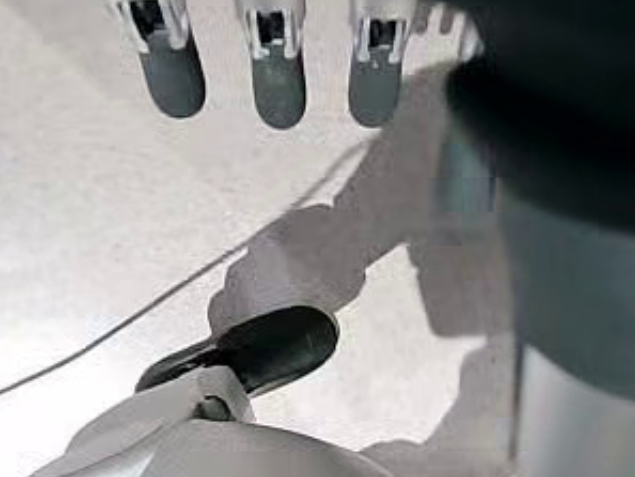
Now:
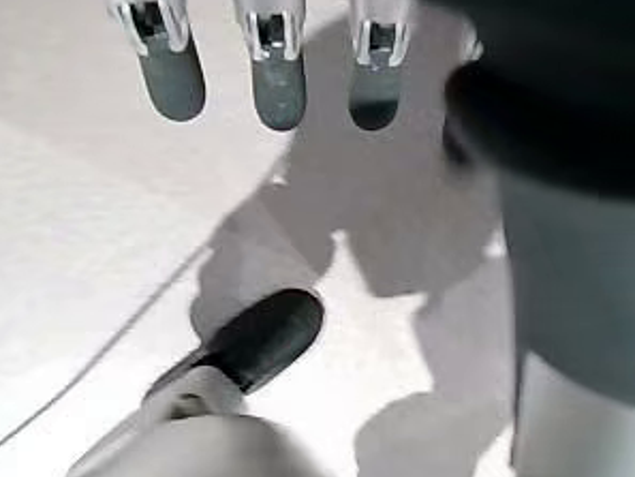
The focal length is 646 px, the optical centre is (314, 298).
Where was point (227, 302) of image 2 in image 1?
[246, 304]
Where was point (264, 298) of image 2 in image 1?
[280, 309]
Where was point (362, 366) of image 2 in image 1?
[361, 400]
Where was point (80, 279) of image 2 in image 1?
[118, 244]
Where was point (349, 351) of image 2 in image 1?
[354, 379]
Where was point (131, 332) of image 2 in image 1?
[152, 307]
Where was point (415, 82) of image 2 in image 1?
hidden
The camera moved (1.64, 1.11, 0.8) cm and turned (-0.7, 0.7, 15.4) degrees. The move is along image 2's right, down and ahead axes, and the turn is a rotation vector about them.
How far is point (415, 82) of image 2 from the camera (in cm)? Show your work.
Match in image 1: hidden, so can't triangulate
Estimated depth ~ 66.5 cm
